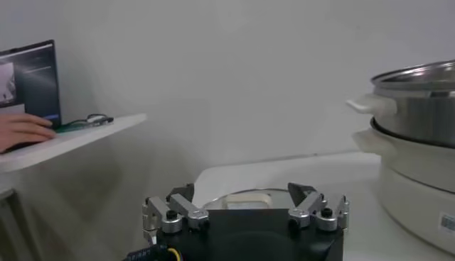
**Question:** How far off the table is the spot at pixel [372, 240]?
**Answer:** 0.0 cm

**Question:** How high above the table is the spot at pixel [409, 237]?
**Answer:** 0.0 cm

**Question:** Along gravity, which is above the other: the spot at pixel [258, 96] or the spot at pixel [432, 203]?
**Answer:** The spot at pixel [258, 96]

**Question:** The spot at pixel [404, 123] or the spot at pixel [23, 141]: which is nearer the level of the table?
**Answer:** The spot at pixel [404, 123]

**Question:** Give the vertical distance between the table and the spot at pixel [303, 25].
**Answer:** 35.5 cm

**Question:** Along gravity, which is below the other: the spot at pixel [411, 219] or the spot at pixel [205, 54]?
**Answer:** The spot at pixel [411, 219]

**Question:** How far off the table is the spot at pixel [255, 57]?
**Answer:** 29.9 cm

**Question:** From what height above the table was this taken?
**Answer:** 26.4 cm

